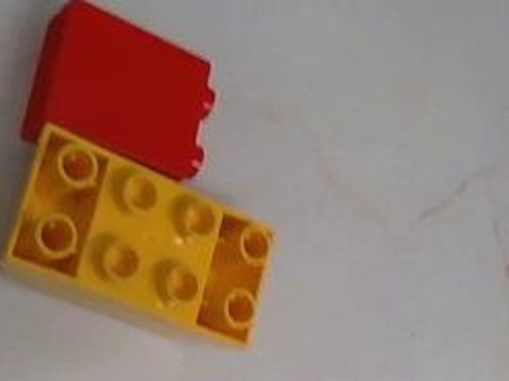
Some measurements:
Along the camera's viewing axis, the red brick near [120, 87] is 18.7 cm out.
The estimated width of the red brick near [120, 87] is 4.2 cm.
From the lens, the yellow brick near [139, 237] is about 18.3 cm away.
